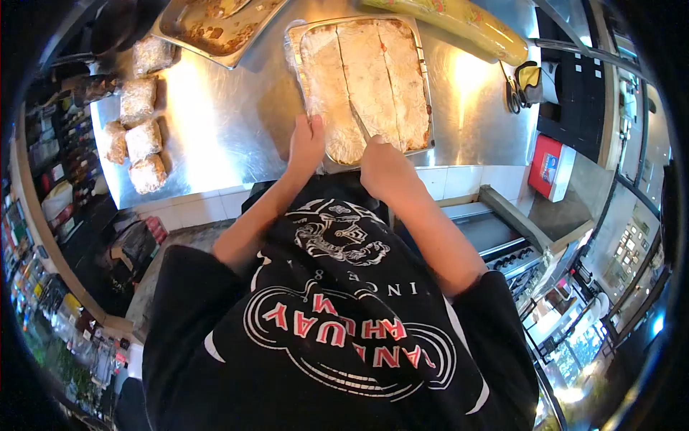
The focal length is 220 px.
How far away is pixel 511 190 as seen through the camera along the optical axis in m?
1.713

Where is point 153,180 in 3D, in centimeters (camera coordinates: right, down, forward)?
(-45.6, -8.5, 39.3)

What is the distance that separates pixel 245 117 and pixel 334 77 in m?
0.230

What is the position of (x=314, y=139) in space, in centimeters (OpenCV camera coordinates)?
(-4.5, -13.2, 37.0)

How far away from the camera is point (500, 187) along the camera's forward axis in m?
1.691

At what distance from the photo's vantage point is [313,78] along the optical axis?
1.181ft

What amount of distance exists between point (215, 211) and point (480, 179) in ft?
6.841

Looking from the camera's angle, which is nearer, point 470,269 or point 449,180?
point 470,269

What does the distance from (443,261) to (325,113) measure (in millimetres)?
336

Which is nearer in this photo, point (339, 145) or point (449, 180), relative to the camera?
point (339, 145)

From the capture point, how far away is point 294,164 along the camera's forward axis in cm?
36.8

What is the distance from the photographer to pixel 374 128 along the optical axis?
0.438 m

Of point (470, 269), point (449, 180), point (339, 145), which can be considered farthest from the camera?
point (449, 180)

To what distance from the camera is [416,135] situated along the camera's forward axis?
45.1 cm

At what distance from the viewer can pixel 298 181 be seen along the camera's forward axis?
0.373m

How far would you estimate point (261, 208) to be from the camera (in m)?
0.347

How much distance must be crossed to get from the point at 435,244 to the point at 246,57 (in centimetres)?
51.8

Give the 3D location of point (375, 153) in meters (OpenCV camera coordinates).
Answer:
(0.049, -0.084, 0.295)

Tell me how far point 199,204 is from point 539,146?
295.1cm

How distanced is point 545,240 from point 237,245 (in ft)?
5.666

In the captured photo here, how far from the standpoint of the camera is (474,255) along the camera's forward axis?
0.865ft

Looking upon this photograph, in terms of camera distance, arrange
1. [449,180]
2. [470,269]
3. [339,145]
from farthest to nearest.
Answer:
1. [449,180]
2. [339,145]
3. [470,269]
